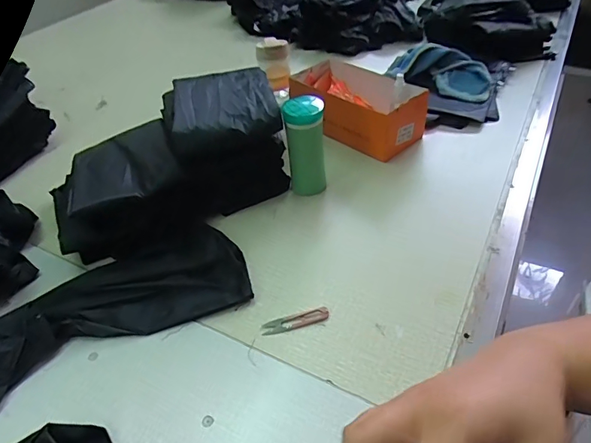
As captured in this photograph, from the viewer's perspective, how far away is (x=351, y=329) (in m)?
0.64

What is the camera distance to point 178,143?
759mm

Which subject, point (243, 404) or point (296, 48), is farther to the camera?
point (296, 48)

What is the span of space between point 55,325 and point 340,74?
2.695 feet

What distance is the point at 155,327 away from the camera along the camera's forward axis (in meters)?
0.67

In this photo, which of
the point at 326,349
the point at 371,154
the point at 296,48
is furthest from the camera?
the point at 296,48

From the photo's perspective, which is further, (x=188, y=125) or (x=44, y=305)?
(x=188, y=125)

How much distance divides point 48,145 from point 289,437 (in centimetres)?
99.0

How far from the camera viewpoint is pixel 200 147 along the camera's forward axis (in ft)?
2.50

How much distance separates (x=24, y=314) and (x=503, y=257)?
791mm

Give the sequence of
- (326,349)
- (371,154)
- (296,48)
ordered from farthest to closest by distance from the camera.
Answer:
(296,48), (371,154), (326,349)

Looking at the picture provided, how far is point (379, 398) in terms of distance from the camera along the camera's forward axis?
0.56 metres

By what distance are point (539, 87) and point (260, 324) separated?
1.23m

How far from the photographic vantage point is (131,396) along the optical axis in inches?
23.22

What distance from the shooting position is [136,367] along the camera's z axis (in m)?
0.62

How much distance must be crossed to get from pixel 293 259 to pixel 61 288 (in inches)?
15.47

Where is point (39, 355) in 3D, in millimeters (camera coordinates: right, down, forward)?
(-386, 203, 647)

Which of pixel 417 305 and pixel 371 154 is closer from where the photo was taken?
pixel 417 305

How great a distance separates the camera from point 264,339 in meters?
0.64

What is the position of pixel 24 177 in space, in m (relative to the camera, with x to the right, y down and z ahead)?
(-0.660, -0.107, 1.044)

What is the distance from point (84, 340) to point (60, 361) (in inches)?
1.64

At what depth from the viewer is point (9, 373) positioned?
61.9 cm

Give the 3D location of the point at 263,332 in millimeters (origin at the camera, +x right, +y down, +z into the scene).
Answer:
(-49, 168, 647)
